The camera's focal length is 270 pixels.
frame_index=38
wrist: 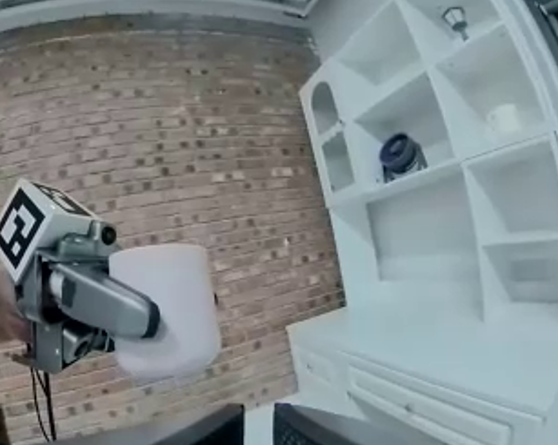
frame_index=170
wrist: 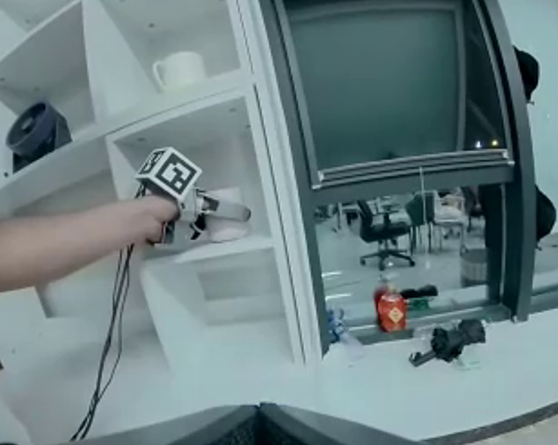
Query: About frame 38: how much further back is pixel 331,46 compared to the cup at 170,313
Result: 152.0 centimetres
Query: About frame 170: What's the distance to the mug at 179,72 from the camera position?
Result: 47.5 centimetres
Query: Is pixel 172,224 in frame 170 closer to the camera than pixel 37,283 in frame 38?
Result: nope
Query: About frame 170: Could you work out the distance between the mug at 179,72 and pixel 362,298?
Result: 121.0 centimetres
